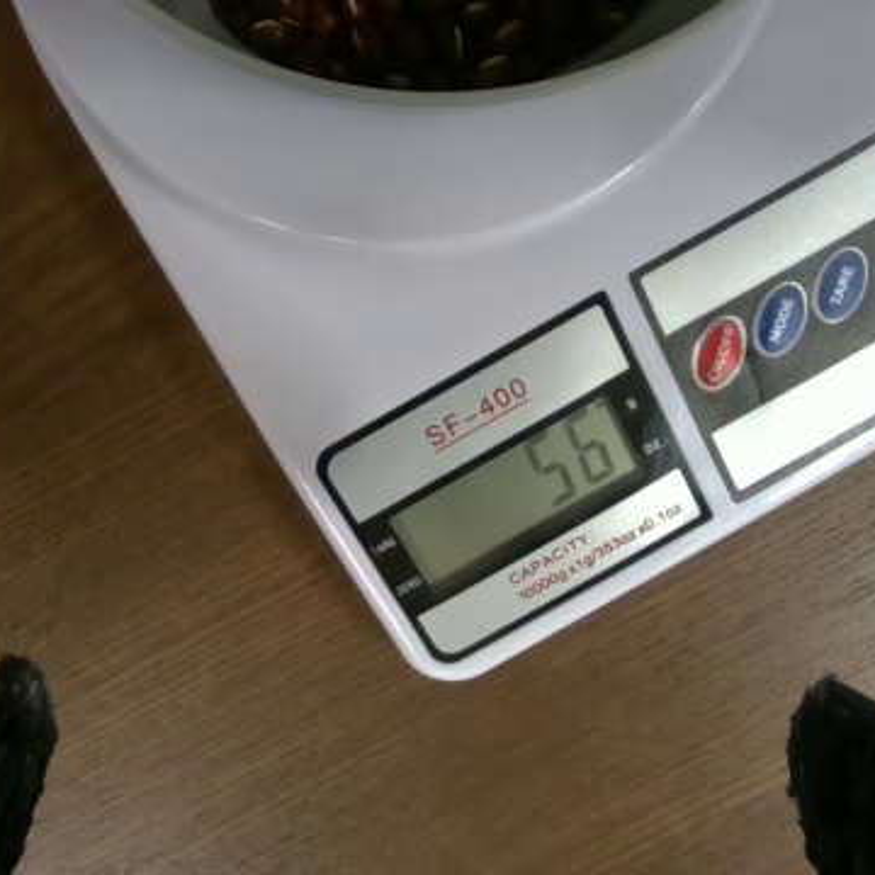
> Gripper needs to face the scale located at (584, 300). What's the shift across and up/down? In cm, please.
right by 3 cm, up by 3 cm
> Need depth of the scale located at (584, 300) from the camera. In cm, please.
~16 cm
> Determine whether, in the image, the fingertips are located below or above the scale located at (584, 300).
below
